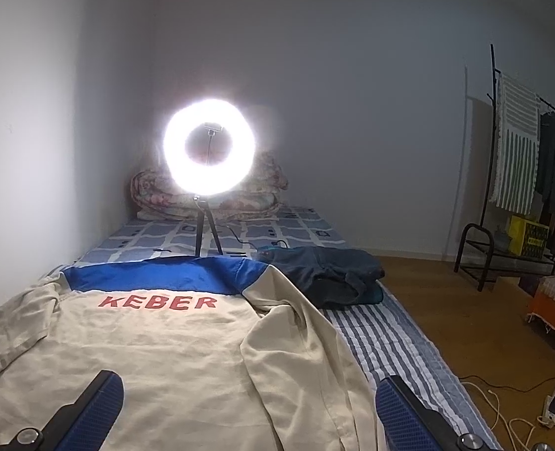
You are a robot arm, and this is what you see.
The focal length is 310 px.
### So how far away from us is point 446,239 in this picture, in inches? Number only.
89.4

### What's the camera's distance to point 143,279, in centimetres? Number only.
69.7

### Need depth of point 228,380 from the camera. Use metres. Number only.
0.396

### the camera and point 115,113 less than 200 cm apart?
Yes

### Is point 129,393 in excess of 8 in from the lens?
Yes

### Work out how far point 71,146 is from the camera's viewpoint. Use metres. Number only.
0.947

